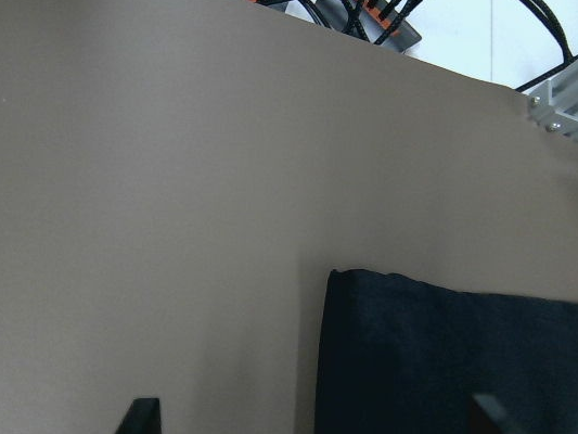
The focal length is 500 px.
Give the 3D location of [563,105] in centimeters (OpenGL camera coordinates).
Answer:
(21.8, 8.9, -40.9)

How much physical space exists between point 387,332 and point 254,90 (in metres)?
0.189

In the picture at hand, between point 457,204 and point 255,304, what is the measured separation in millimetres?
175

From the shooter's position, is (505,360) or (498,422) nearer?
(498,422)

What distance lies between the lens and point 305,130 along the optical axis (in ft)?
1.185

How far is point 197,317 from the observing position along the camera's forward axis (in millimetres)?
288

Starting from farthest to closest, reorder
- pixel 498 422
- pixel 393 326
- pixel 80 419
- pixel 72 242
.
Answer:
pixel 393 326, pixel 72 242, pixel 80 419, pixel 498 422

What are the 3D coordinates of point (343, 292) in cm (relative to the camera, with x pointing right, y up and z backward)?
(3.4, -4.7, -31.7)

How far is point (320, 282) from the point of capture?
0.322 m

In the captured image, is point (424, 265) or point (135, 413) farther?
point (424, 265)

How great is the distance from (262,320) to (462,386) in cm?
13.3

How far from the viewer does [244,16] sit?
378mm

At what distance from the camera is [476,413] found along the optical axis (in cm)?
13.3

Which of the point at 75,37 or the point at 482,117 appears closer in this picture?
the point at 75,37

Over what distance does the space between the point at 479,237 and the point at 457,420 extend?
13.3cm

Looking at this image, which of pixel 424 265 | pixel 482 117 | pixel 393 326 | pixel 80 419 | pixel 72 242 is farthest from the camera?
pixel 482 117

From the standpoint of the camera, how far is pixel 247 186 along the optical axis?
1.088 feet

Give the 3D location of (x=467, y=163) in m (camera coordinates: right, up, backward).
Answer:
(0.138, 0.042, -0.396)

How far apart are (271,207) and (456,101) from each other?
0.189 meters

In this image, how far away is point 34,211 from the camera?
0.284m

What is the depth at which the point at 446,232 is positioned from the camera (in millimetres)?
367

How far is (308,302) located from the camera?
0.314 metres
